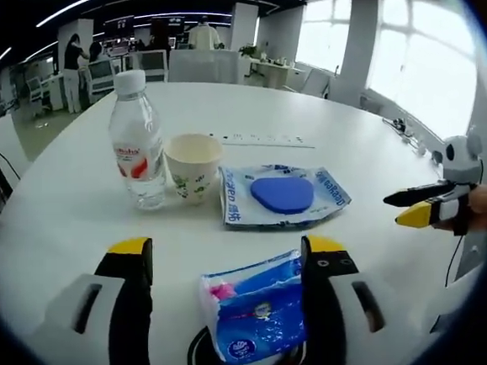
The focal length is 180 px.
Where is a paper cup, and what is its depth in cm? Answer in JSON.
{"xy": [192, 154], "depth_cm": 22.4}
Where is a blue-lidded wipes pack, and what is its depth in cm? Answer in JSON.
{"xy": [251, 302], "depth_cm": 10.9}
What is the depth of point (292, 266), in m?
0.168
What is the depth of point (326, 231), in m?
0.221
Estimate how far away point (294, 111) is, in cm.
63.8
